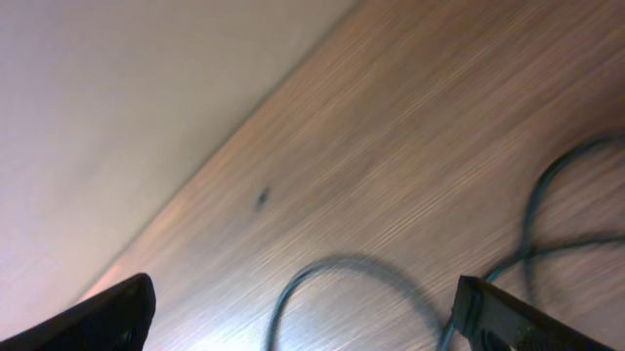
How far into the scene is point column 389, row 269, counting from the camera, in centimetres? 22.5
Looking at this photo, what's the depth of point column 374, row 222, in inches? 9.4
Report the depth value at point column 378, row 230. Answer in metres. 0.236
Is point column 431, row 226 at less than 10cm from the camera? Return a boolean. False
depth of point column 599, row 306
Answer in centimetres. 16.6
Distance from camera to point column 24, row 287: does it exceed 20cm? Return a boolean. True
